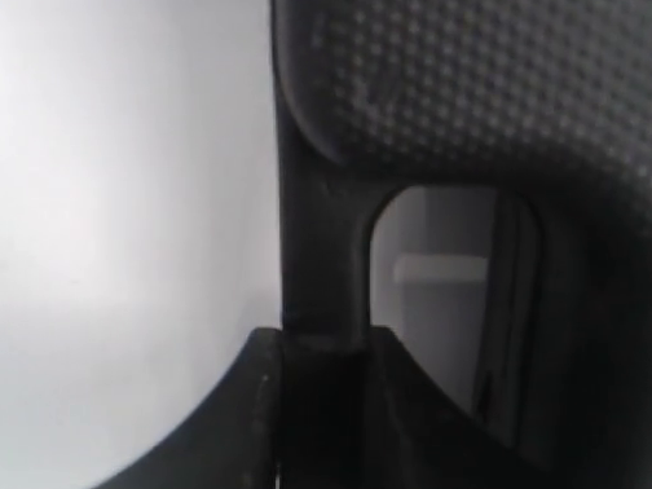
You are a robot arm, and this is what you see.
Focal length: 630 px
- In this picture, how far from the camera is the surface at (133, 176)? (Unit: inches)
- 5.5 in
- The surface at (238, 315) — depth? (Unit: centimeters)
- 15.2 cm
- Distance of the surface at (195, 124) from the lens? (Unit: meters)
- 0.136 m
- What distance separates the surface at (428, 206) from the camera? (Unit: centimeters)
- 14.1 cm
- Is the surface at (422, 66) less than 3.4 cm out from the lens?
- No
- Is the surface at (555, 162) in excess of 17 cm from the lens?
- No
